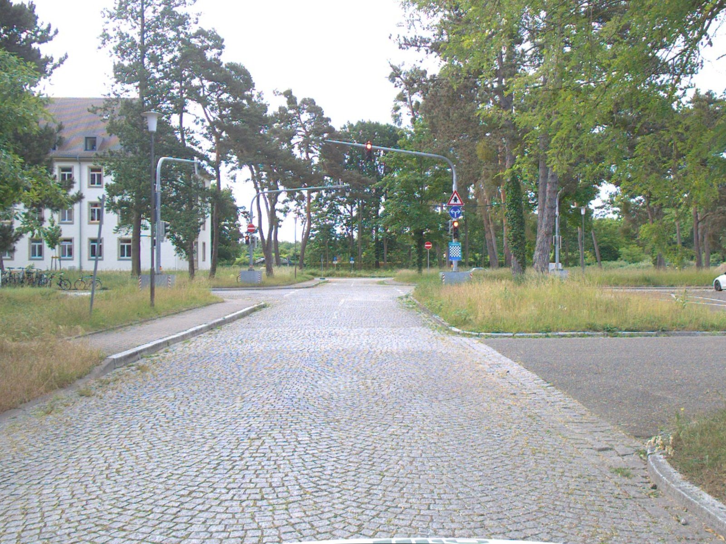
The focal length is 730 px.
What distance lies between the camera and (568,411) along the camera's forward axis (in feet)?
26.4

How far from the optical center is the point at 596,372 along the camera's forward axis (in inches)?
405

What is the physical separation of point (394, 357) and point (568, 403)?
402 centimetres

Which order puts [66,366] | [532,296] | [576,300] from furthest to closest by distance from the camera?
[532,296] → [576,300] → [66,366]

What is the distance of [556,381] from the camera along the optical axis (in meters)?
9.68

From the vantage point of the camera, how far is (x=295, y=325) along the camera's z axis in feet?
61.9

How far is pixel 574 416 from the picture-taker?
770cm

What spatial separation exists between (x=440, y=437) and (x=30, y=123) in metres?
7.98

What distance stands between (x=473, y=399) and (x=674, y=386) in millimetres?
2703

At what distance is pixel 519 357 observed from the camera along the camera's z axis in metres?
12.4

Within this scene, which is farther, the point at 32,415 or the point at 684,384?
the point at 684,384

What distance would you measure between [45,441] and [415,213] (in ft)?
186

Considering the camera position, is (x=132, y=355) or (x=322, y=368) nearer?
(x=322, y=368)

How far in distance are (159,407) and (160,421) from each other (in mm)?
774

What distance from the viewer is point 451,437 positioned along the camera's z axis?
6.49m

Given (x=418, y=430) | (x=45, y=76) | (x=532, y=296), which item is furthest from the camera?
(x=532, y=296)

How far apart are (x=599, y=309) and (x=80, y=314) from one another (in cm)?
1186

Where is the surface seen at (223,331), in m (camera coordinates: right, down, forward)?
(-3.38, 1.37, 18.04)

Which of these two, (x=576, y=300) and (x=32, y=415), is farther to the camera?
(x=576, y=300)

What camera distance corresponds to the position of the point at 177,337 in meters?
15.4

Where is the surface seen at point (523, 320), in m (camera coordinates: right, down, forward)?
(3.75, 1.08, 17.00)

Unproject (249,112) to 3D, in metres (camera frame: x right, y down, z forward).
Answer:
(-8.78, -11.80, 56.94)

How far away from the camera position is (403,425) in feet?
23.1
